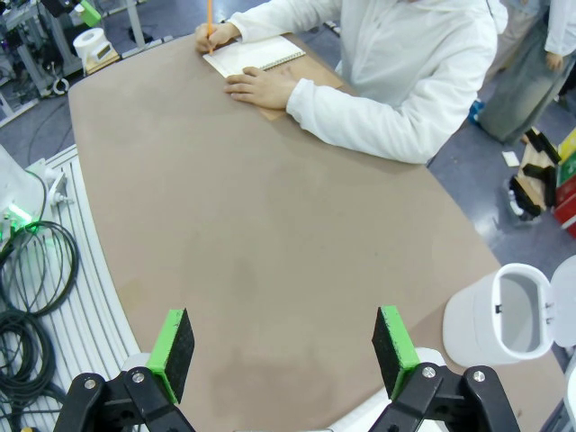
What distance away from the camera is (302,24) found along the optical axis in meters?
0.767

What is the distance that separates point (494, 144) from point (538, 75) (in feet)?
2.191

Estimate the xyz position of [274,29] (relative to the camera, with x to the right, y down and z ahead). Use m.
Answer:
(-0.038, -0.487, 0.725)

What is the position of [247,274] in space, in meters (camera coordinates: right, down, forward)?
(-0.062, 0.076, 0.485)

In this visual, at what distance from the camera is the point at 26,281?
568mm

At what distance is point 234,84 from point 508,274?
61.1cm

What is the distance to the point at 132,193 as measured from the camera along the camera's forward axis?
20.93 inches

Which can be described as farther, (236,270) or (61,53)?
(61,53)

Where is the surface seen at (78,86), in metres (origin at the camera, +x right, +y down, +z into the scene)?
(-0.526, -0.340, 0.649)

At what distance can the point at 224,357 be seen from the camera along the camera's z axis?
429mm

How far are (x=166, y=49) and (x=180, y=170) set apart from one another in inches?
15.93

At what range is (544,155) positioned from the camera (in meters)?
1.881

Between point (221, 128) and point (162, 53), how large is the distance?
0.331 metres

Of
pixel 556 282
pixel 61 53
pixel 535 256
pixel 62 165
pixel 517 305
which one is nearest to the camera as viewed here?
pixel 556 282

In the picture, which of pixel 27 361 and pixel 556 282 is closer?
pixel 556 282

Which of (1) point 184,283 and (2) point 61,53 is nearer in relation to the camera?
(1) point 184,283

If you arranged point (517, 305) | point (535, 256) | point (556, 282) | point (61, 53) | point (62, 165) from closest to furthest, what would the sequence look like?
1. point (556, 282)
2. point (517, 305)
3. point (62, 165)
4. point (535, 256)
5. point (61, 53)

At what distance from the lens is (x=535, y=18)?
1063 mm

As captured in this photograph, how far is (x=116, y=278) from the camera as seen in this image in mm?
464

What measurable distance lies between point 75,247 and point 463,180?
6.130 feet

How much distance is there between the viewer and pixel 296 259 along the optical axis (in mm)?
501

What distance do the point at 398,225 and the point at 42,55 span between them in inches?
101.61

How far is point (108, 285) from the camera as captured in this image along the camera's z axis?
0.589 m
